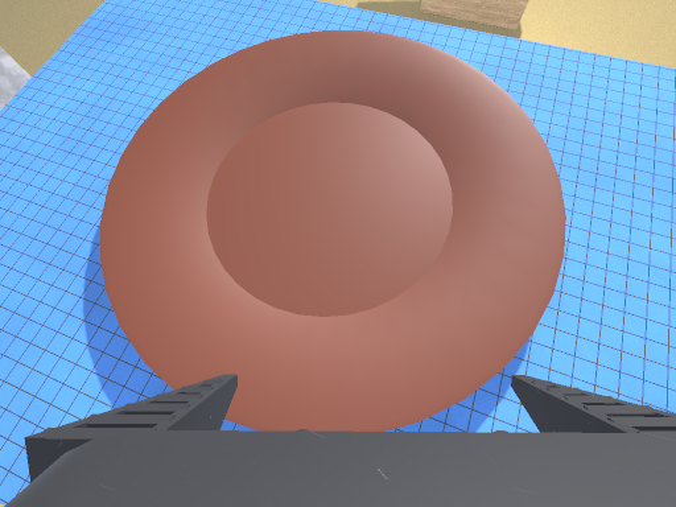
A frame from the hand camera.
Please report the distance between the lens and the spot at pixel (573, 40). Tell me briefly. The spot at pixel (573, 40) sits about 145.6 centimetres away.
I'd like the distance from the camera to the spot at pixel (637, 173). Tell me briefly. The spot at pixel (637, 173) sits about 17.8 centimetres away.
Please report the distance between the lens and the spot at pixel (86, 379). Tell me briefly. Roughly 15.3 centimetres from the viewpoint.
quick q: the spot at pixel (264, 123) under 9.5 centimetres from the cam? no
Find the distance between the spot at pixel (538, 353) and the camera. Tell me briefly. I'd estimate 14.7 centimetres.
What's the range from the camera to the plate at (334, 231)? Tell me briefly. Estimated at 17.0 centimetres.
